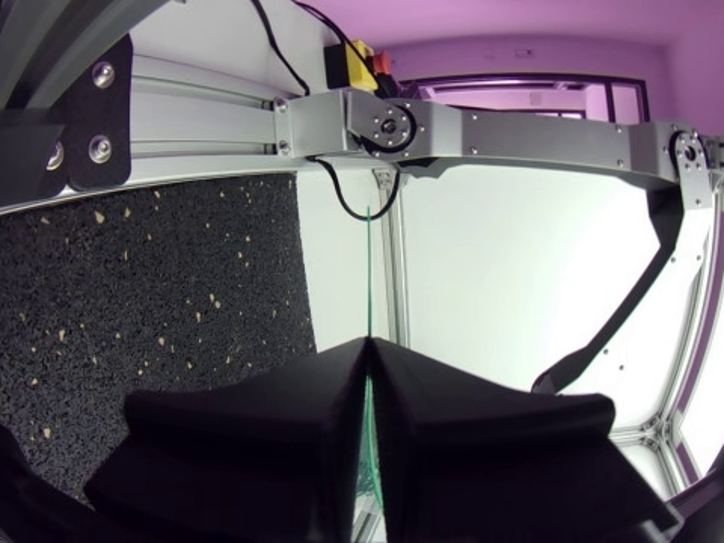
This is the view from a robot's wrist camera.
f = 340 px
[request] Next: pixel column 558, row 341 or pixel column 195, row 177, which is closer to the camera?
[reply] pixel column 195, row 177
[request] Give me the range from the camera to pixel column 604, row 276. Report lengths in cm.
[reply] 61.1
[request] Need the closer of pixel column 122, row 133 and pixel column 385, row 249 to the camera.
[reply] pixel column 122, row 133
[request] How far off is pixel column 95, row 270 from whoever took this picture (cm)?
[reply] 15.3
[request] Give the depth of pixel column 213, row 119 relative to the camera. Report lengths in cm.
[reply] 20.5
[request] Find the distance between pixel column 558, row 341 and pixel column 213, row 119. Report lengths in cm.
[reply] 77.9
